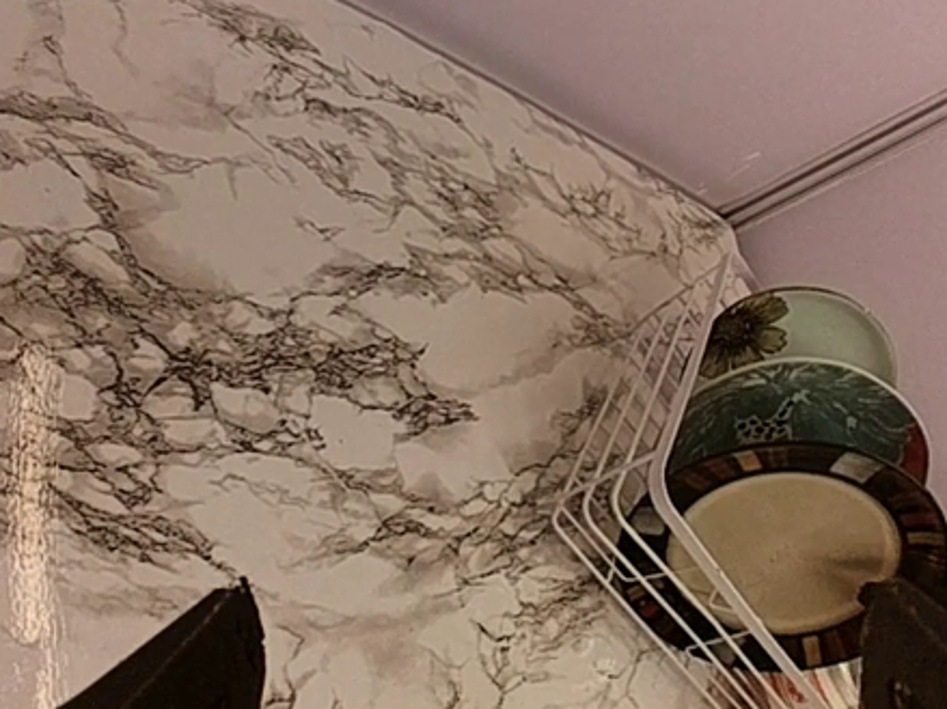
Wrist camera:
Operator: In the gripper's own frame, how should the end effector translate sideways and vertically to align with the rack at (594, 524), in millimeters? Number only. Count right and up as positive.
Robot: 27, -291
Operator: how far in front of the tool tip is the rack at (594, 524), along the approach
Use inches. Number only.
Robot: 12.1
